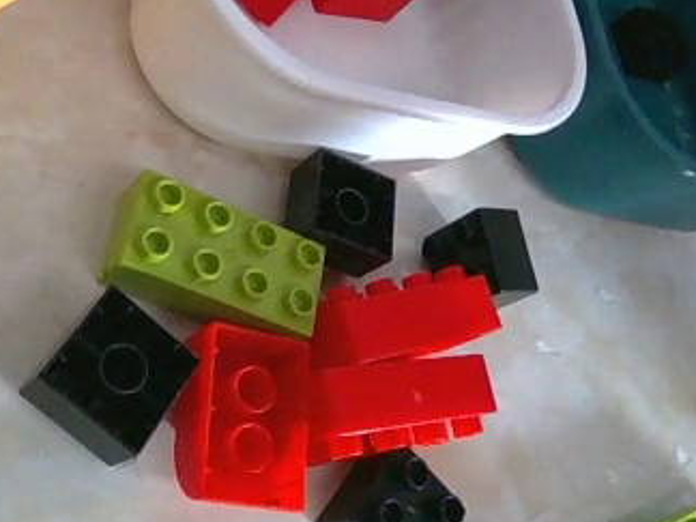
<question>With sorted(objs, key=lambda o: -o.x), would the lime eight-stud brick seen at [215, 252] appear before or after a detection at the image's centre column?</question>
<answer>After</answer>
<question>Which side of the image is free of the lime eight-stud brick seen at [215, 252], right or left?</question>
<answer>Right</answer>
